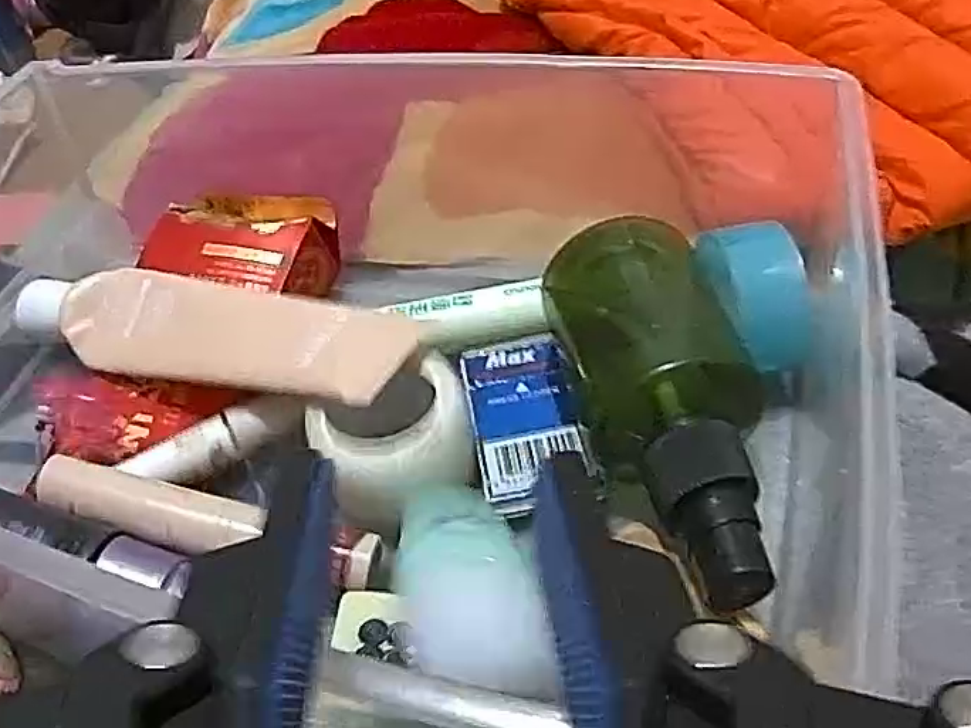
Determine whether the green bottle at [666, 376] is narrower than 2 centimetres.
=> No
What distance is the beige tube at [154, 325] from the camera at in cm? A rough figure will do. Write numbers in words.
=> Twenty-three centimetres
Give the depth of the green bottle at [666, 376] relative to the camera. (Unit: cm) A rough figure will do. Write numbers in words.
=> Seventeen centimetres
